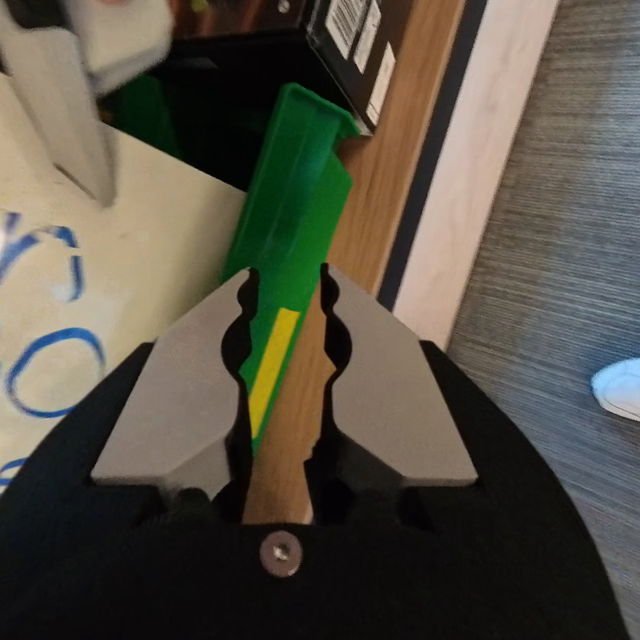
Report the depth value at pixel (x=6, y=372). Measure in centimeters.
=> 13 centimeters or so.
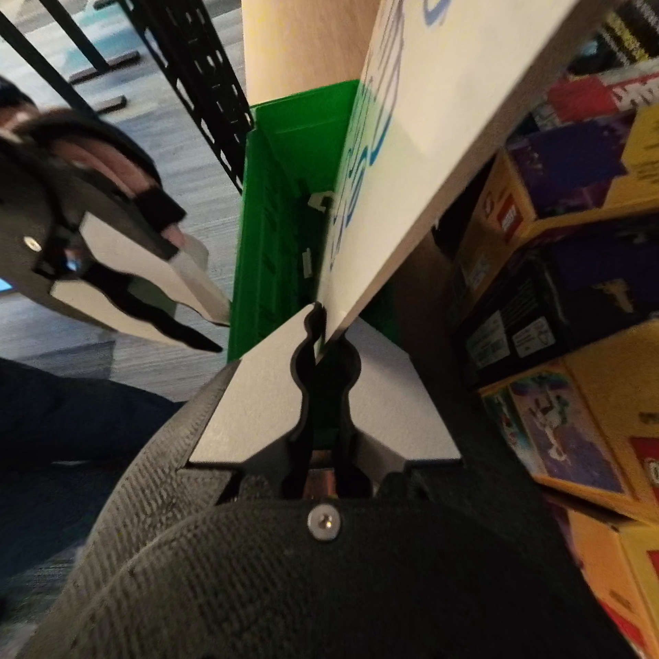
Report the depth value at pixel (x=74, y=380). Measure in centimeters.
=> 56 centimeters or so.
